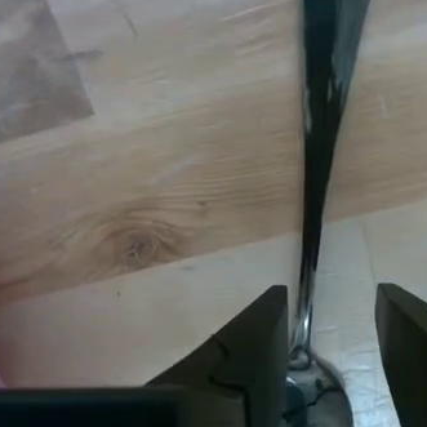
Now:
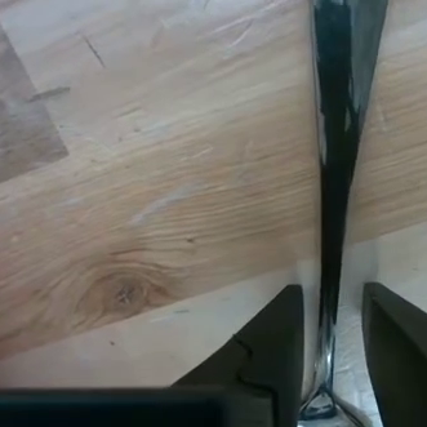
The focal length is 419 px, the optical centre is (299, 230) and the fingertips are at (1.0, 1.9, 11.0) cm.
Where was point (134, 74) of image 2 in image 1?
[163, 45]
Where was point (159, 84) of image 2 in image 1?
[186, 57]
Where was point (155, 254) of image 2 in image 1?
[167, 214]
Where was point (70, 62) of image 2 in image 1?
[104, 27]
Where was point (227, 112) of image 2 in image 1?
[248, 88]
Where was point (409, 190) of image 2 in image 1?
[399, 173]
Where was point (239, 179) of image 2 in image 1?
[251, 151]
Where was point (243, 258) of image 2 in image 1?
[247, 224]
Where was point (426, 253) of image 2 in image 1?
[409, 230]
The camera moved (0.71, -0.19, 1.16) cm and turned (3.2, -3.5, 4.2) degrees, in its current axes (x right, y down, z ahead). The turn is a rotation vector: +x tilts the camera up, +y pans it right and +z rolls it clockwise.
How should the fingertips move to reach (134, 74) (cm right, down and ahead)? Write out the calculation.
Same point in image 1: (163, 45)
Lens distortion: small
With the camera's turn undone = (163, 45) rotated by (-3.2, 3.5, -4.2) degrees = (182, 84)
Shift in x = 182 − 134 = 48 px
Pixels from centre = 182 − 299 = -117 px
Depth = (focal length × move right − pixels from centre × move ahead) / shift = (419 × 0.71 − (-117) × 1.16) / 48 = (297.49 − (-135.72)) / 48 = 433.21 / 48 = 9.0 cm
Right of the camera = (x − centre x) × depth / focal length = (134 − 299) × 9.0 / 419 = -3.5 cm
Down from the camera = (y − centre y) × depth / focal length = (74 − 230) × 9.0 / 419 = -3.4 cm
Offset = (right, down, depth) − fingertips = (-3.5, -3.4, 9.0) − (1.0, 1.9, 11.0) = (-4.5, -5.3, -2.0) cm
Would closing now pinch that exact spot? no
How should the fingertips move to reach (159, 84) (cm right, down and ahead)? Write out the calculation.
Same point in image 1: (186, 57)
Lens distortion: small
With the camera's turn undone = (186, 57) rotated by (-3.2, 3.5, -4.2) degrees = (204, 94)
Shift in x = 204 − 159 = 45 px
Pixels from centre = 204 − 299 = -95 px
Depth = (focal length × move right − pixels from centre × move ahead) / shift = (419 × 0.71 − (-95) × 1.16) / 45 = (297.49 − (-110.2)) / 45 = 407.69 / 45 = 9.1 cm
Right of the camera = (x − centre x) × depth / focal length = (159 − 299) × 9.1 / 419 = -3.0 cm
Down from the camera = (y − centre y) × depth / focal length = (84 − 230) × 9.1 / 419 = -3.2 cm
Offset = (right, down, depth) − fingertips = (-3.0, -3.2, 9.1) − (1.0, 1.9, 11.0) = (-4.0, -5.1, -1.9) cm
Would closing now pinch that exact spot? no
